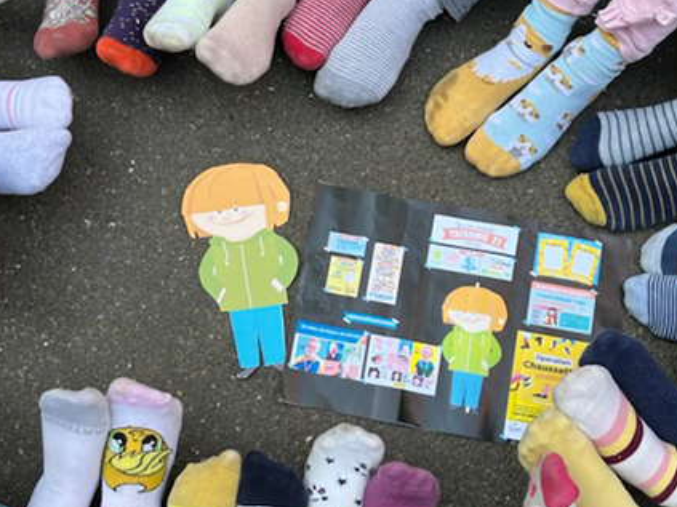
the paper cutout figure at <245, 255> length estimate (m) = 0.24
